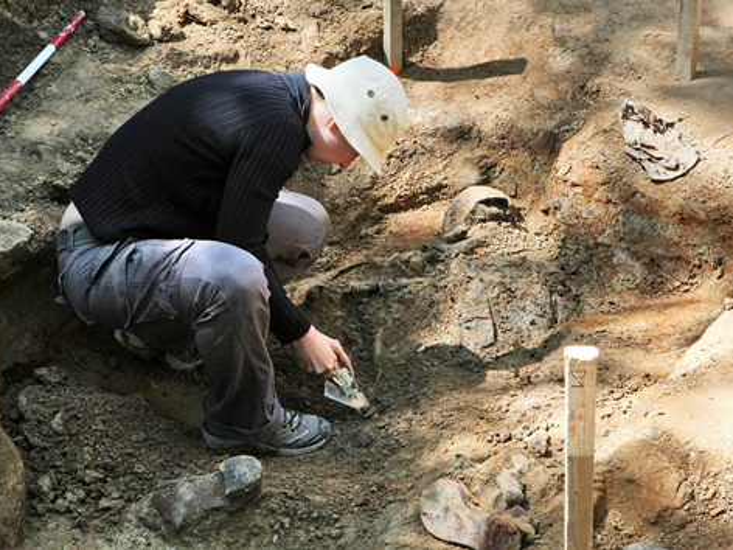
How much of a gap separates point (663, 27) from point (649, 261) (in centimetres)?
132

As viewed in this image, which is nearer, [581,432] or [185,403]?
[581,432]

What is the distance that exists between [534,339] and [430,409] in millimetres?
592

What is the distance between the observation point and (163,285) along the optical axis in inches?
138

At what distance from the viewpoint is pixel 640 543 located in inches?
120

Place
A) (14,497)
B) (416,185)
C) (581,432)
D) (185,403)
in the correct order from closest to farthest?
1. (581,432)
2. (14,497)
3. (185,403)
4. (416,185)

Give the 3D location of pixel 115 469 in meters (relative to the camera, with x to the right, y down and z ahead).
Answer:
(-0.77, 0.60, 3.53)

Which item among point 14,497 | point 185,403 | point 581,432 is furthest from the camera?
point 185,403

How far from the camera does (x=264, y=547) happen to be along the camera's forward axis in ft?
10.7

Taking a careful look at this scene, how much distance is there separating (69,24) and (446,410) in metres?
2.58

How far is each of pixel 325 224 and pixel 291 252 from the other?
18 cm

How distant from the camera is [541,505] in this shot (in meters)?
3.24

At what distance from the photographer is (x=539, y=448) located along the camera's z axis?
341 centimetres

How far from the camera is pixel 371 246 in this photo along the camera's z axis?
16.0ft

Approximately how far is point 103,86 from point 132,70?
197 mm

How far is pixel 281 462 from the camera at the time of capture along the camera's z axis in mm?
3696

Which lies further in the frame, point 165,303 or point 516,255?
point 516,255

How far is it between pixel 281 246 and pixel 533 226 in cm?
120

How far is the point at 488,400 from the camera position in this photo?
3.82 m

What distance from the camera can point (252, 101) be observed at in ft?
11.3

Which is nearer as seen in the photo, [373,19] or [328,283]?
[328,283]

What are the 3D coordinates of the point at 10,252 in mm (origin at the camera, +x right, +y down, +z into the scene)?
(-1158, -73, 3730)

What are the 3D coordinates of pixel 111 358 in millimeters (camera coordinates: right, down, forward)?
(-912, 297, 4085)
